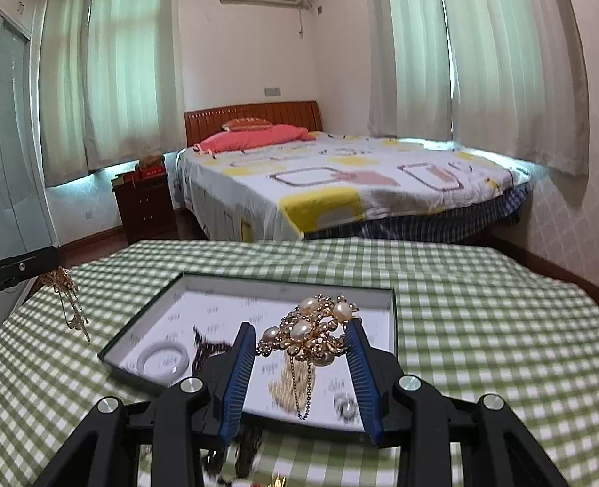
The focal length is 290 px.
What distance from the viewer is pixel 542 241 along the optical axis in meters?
1.18

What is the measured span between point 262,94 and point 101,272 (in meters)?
2.49

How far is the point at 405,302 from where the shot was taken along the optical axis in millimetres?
379

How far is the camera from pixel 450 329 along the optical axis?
31.9cm

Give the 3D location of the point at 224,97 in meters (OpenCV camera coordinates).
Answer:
(-0.683, -1.351, 2.357)

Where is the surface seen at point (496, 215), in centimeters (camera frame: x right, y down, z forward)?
(89.6, -14.1, 109.3)

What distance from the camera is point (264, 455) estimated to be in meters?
0.20

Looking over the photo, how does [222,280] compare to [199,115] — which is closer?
[222,280]

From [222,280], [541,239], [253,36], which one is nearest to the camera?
[222,280]

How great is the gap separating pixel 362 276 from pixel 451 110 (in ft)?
5.37

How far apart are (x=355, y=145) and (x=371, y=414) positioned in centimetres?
175.7

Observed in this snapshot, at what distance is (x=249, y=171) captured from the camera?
1.01 meters

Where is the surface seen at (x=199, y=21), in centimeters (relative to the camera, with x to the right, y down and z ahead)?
(-90.4, -204.9, 193.8)

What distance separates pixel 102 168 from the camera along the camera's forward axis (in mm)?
1905

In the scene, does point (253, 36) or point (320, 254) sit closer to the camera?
point (320, 254)

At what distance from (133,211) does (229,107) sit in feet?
4.10

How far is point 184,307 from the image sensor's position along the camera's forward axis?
40.0 centimetres

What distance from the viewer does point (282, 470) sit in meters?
0.18

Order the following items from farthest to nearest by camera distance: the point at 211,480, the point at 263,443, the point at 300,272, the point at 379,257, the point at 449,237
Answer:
the point at 449,237 > the point at 379,257 > the point at 300,272 > the point at 263,443 > the point at 211,480

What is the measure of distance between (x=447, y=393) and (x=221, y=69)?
2.80 metres

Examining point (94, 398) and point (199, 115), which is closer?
point (94, 398)

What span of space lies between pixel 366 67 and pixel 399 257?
2134 mm

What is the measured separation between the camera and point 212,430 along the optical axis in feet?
0.20
